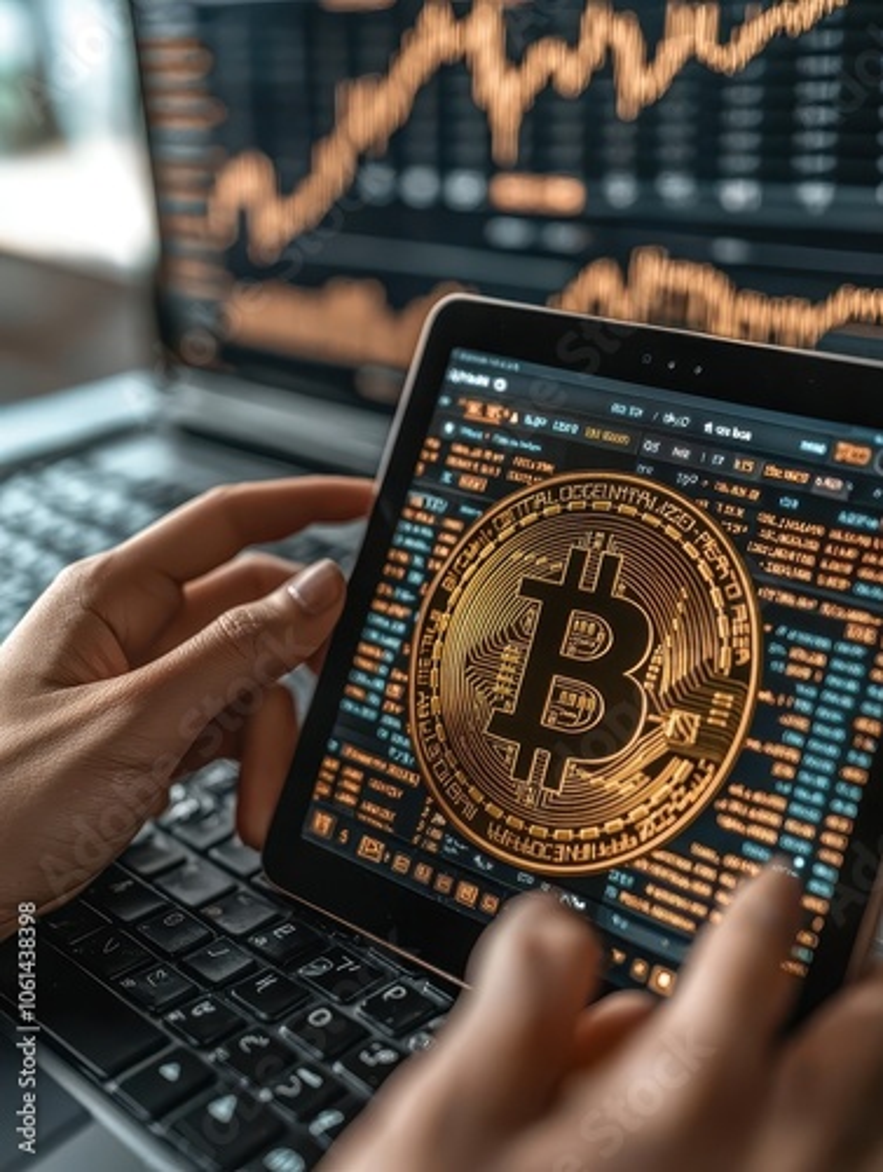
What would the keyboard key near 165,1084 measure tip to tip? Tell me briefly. 0.015 m.
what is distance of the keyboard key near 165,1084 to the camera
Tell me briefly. Somewhere near 0.329 m.
